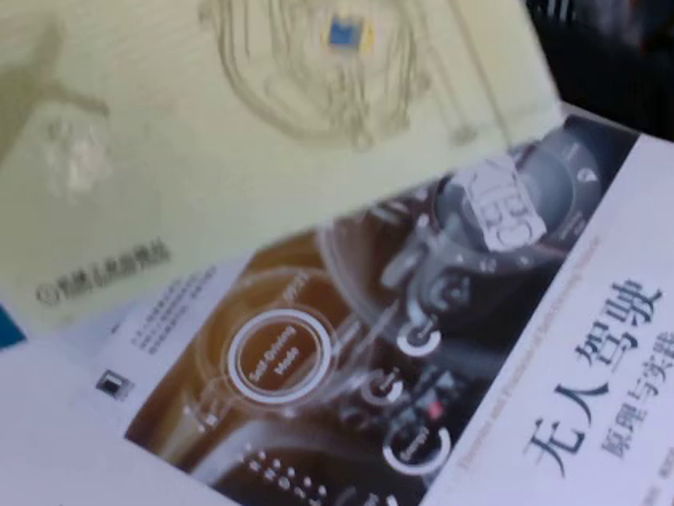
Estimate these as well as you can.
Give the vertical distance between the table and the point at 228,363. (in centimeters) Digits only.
8.8
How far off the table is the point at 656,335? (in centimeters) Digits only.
8.8
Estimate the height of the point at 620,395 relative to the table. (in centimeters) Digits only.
8.8
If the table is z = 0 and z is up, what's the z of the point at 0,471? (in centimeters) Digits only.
0.0
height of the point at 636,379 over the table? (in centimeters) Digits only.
8.8
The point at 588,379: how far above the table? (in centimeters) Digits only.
8.8
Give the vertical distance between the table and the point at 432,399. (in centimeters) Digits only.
8.8
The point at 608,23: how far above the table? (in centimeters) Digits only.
5.0
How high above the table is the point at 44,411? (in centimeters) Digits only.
0.0
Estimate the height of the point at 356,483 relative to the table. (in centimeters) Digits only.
8.9
